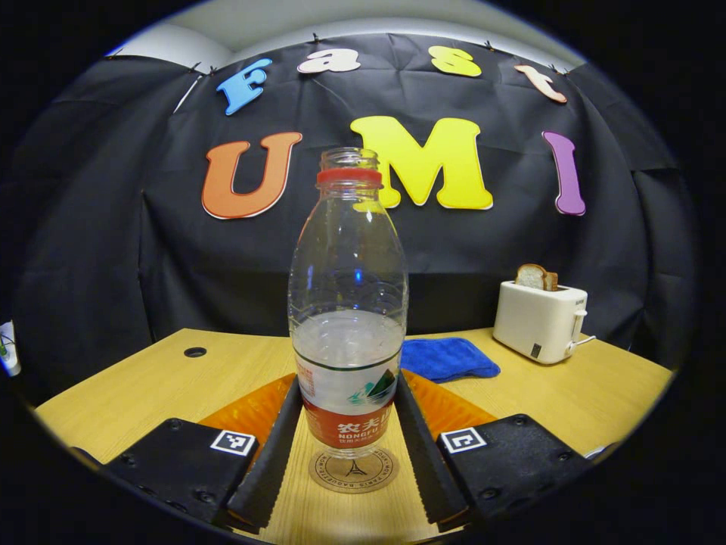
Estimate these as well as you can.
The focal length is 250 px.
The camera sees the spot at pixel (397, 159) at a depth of 0.488 metres.
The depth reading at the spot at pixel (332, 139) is 0.507 metres.
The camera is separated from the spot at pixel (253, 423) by 0.080 metres.
